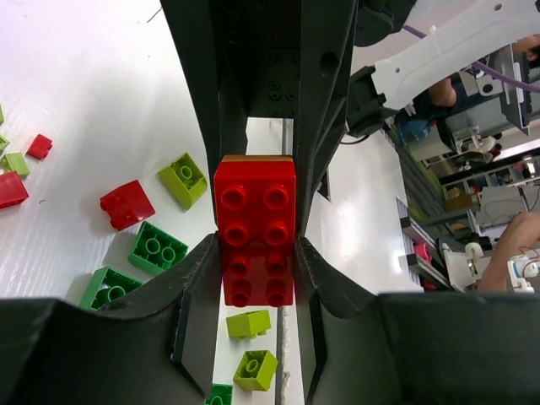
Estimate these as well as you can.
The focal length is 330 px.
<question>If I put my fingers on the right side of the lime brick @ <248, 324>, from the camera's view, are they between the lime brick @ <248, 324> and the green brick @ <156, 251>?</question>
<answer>no</answer>
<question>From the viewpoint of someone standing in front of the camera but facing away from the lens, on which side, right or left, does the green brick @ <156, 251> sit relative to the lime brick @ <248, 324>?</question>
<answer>left</answer>
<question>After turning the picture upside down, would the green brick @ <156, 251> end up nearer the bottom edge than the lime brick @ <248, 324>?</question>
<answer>yes</answer>
